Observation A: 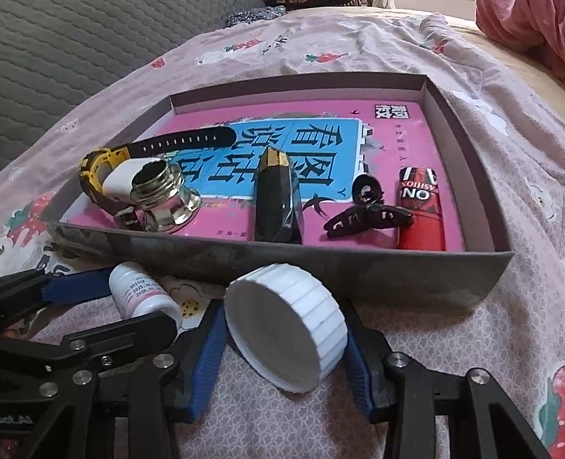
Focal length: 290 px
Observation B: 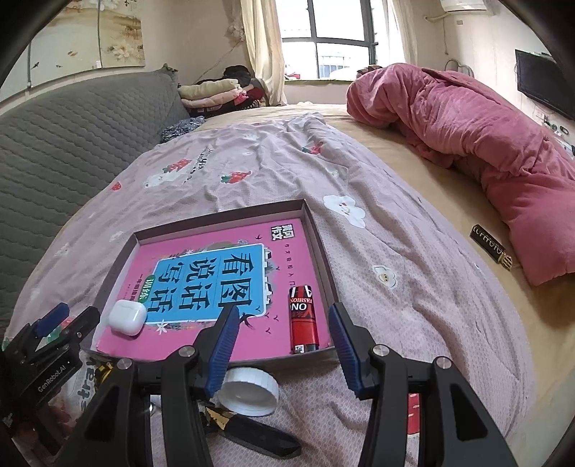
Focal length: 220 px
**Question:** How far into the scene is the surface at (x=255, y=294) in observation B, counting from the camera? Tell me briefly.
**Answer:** Approximately 24 cm.

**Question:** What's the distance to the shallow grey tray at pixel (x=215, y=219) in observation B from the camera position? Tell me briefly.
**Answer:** 33 cm.

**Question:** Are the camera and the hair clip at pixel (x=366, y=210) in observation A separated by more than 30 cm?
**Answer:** No.

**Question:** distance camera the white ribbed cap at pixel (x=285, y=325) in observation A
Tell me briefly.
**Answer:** That's 9 cm.

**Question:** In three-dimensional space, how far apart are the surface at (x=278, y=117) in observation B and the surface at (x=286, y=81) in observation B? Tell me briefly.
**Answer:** Best guess: 178 cm.

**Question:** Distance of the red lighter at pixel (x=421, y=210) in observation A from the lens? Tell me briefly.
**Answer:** Approximately 13 cm.

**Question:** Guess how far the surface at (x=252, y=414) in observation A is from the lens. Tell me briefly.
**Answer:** Around 10 cm.

